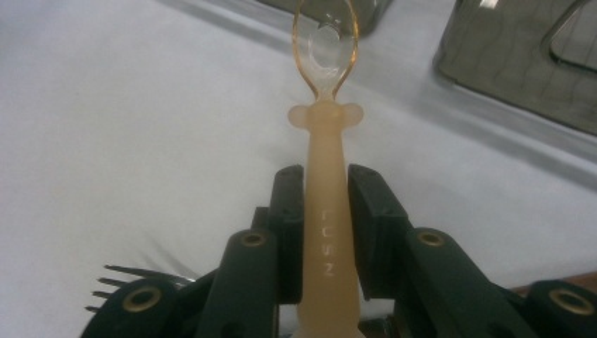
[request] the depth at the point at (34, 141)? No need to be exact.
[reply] Approximately 0.17 metres.
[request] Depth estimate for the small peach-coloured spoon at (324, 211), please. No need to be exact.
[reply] Its depth is about 0.08 metres.
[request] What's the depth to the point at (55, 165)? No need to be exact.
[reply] About 0.16 metres.
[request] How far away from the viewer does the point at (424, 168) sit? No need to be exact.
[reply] 0.14 metres from the camera.
